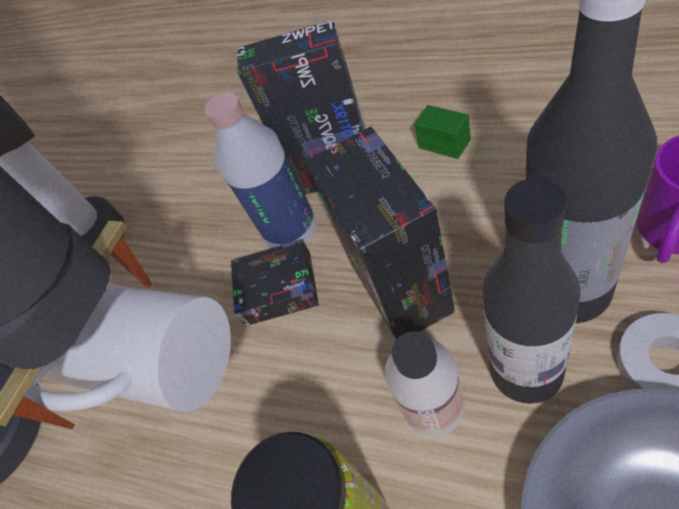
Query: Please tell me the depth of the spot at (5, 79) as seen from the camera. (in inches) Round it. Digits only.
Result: 38
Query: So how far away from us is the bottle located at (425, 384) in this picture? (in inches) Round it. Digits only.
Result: 15
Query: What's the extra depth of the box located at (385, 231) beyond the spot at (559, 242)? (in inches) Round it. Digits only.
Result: 3
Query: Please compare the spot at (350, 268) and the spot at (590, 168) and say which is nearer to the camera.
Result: spot at (590, 168)
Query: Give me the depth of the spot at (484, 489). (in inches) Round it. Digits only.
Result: 17
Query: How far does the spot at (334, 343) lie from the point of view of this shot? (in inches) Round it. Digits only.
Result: 21
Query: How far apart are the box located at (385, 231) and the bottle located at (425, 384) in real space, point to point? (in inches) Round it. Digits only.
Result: 4
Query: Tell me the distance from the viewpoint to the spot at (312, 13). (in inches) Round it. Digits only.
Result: 33
